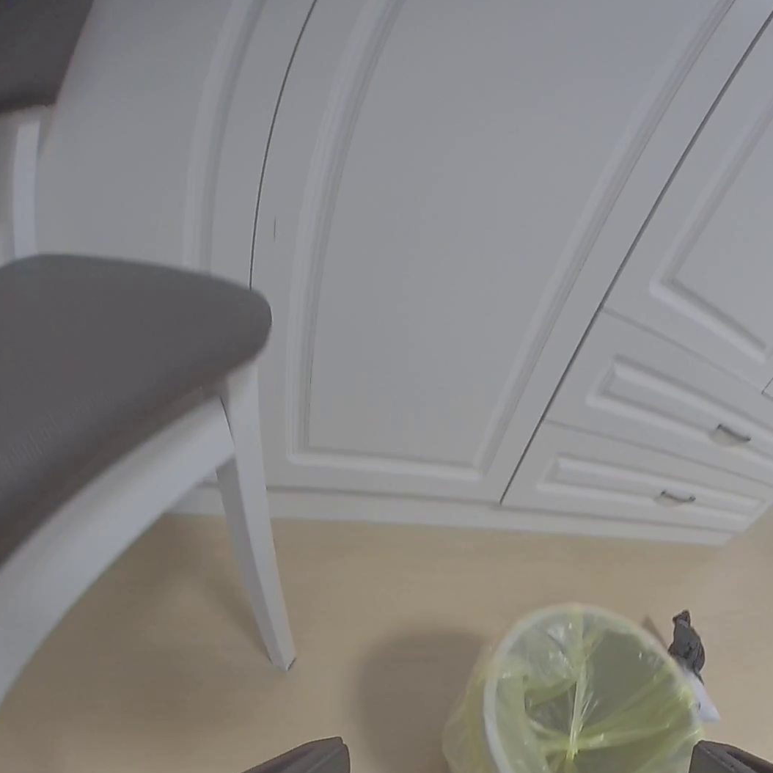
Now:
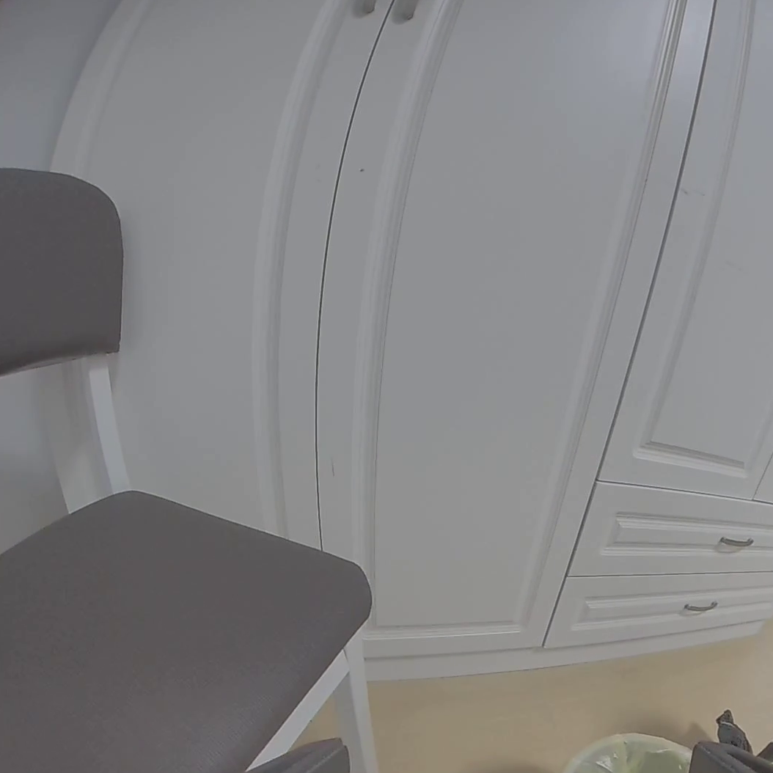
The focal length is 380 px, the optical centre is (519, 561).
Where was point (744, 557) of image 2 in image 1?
[736, 455]
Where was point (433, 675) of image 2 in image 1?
[371, 518]
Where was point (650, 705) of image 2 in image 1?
[605, 589]
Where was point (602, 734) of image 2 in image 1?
[550, 610]
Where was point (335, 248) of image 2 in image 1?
out of view
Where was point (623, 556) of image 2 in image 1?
[611, 412]
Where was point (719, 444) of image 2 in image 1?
[745, 314]
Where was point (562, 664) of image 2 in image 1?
[517, 529]
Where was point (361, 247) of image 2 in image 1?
out of view
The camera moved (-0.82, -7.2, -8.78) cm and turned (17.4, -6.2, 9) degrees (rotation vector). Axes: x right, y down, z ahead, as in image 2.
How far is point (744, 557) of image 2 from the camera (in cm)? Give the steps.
In image 1: (736, 455)
Lens distortion: too large to triangulate
Estimated depth: about 81.8 cm
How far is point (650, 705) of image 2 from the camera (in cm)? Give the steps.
In image 1: (605, 589)
Lens distortion: too large to triangulate
Estimated depth: about 79.4 cm
